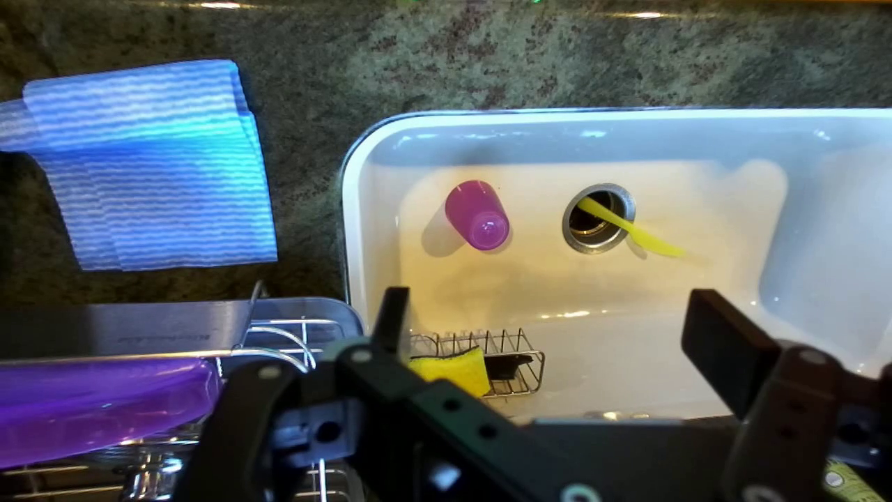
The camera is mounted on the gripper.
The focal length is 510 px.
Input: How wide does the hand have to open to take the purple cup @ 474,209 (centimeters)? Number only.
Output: 7.2
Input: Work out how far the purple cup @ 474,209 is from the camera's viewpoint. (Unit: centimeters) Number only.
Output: 64.0
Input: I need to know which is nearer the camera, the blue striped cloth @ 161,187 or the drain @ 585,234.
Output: blue striped cloth
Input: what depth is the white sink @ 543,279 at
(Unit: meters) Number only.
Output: 0.786
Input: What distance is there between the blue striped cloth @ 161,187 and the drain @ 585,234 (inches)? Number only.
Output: 22.4
